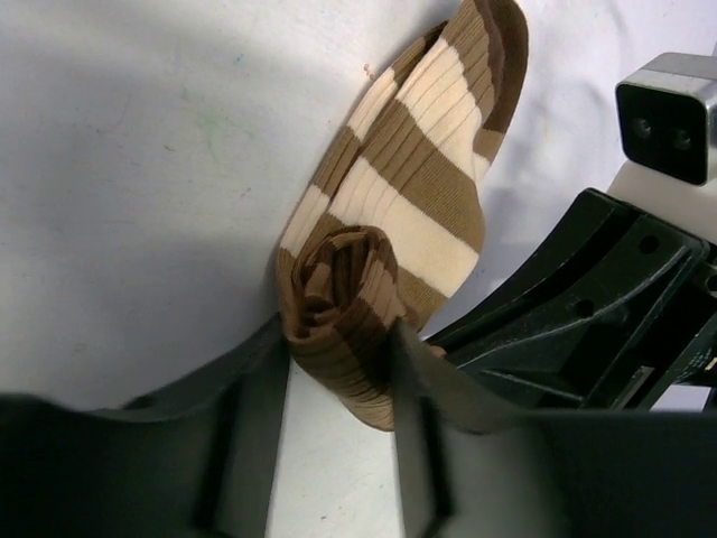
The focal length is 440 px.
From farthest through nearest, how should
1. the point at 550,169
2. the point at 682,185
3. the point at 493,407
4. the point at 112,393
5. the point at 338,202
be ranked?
the point at 550,169 → the point at 682,185 → the point at 338,202 → the point at 112,393 → the point at 493,407

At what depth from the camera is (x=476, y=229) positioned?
20.0 centimetres

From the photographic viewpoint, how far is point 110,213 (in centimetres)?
10.8

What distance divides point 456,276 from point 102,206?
0.476 feet

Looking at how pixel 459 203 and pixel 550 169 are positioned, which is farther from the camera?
pixel 550 169

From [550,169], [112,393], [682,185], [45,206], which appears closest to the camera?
[45,206]

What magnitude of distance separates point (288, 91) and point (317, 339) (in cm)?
7.6

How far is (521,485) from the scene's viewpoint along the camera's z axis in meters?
0.037

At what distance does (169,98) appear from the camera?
0.111 m

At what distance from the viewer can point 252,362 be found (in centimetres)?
9.9

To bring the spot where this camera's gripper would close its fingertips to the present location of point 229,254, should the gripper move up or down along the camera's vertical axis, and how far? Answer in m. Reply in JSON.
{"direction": "up", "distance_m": 0.023}

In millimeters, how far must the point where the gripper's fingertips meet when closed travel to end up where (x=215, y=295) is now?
41

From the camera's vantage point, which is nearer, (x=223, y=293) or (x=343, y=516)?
(x=223, y=293)

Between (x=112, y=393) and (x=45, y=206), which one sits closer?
(x=45, y=206)

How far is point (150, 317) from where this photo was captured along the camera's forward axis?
0.124 metres

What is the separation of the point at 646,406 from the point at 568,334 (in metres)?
0.044

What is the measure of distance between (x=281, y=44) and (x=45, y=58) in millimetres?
61

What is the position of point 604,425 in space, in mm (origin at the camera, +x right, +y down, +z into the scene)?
(19, 12, 33)

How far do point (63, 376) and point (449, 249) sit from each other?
0.147m

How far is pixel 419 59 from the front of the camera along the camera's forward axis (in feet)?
0.522

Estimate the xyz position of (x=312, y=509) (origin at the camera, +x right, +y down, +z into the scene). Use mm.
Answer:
(-21, 113, 208)

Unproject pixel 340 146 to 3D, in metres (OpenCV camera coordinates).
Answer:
(-0.006, -0.043, 0.149)

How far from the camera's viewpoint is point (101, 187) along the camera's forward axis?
0.346 feet

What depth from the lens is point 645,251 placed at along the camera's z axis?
0.551ft

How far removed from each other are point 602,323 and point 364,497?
0.154 m

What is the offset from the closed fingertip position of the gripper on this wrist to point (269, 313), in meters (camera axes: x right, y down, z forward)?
(-0.025, -0.003, 0.005)

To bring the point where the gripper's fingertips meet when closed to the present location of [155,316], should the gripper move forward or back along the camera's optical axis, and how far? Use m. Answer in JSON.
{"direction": "back", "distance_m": 0.025}
